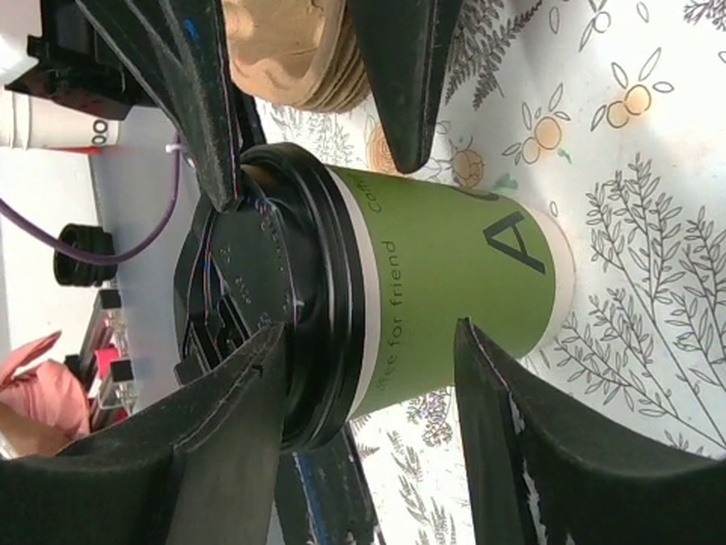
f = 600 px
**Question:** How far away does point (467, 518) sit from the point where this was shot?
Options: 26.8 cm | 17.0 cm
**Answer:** 26.8 cm

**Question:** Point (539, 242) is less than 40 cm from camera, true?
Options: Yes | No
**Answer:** Yes

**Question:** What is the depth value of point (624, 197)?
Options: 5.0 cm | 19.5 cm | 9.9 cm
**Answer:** 19.5 cm

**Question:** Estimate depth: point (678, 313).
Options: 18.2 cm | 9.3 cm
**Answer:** 18.2 cm

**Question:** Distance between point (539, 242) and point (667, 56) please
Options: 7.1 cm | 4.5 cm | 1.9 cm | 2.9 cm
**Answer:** 7.1 cm

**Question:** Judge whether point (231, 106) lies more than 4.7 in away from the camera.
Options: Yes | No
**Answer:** Yes

